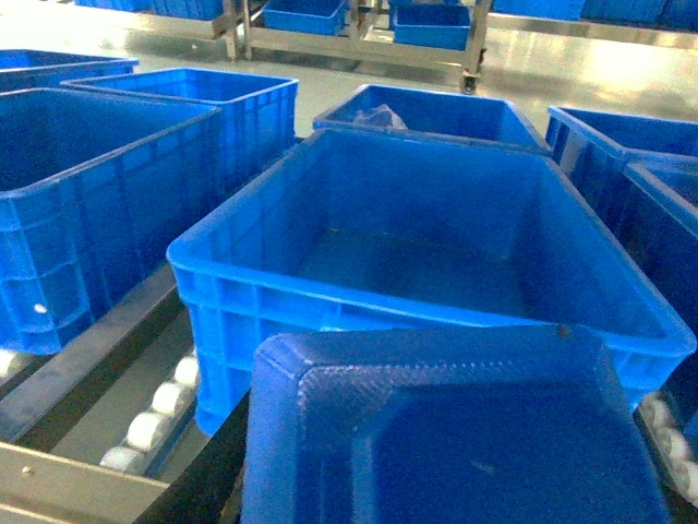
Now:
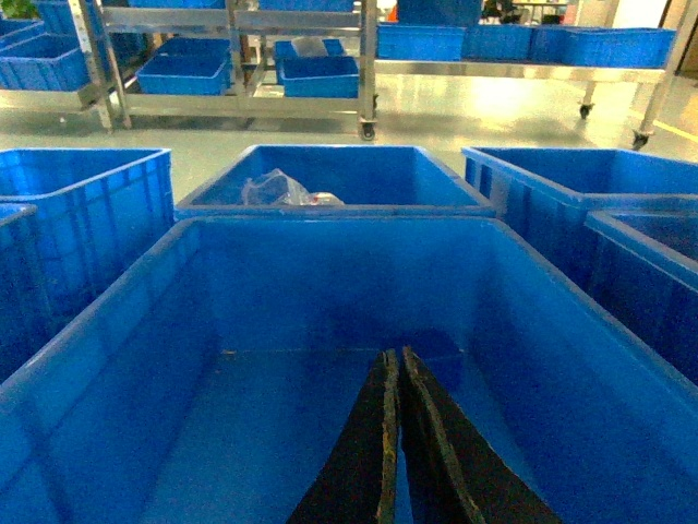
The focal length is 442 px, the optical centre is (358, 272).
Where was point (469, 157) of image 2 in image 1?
[552, 116]
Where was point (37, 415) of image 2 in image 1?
[261, 203]
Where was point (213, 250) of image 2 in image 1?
[336, 153]
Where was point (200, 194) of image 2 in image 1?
[328, 114]
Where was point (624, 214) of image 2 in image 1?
[656, 168]
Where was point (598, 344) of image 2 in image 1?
[580, 227]
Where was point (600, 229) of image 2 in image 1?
[631, 177]
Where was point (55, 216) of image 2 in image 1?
[227, 118]
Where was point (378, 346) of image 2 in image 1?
[441, 243]
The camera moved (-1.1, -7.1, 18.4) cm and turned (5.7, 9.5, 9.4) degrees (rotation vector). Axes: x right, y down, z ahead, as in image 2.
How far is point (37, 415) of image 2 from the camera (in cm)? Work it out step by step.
Same point in image 1: (261, 203)
Lens distortion: small
Without the rotation = (261, 203) rotated by (-5.7, -9.5, -9.4) degrees = (175, 269)
Disparity in y = 269 - 415 = -146 px
Pixels from centre = 269 - 272 = -3 px
Depth = (focal length * move down - pixels from centre * move ahead) / disparity = (442 * (-7.1) - (-3) * 18.4) / (-146) = (-3138.2 - (-55.2)) / (-146) = -3083 / (-146) = 21.1 cm
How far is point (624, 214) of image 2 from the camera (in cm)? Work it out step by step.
Same point in image 1: (656, 168)
Lens distortion: small
Without the rotation = (656, 168) rotated by (-5.7, -9.5, -9.4) degrees = (540, 184)
Disparity in x = 540 - 624 = -84 px
Pixels from centre = 540 - 358 = 182 px
Depth = (focal length * move right - pixels from centre * move ahead) / disparity = (442 * (-1.1) - 182 * 18.4) / (-84) = (-486.2 - 3348.8) / (-84) = -3835 / (-84) = 45.7 cm
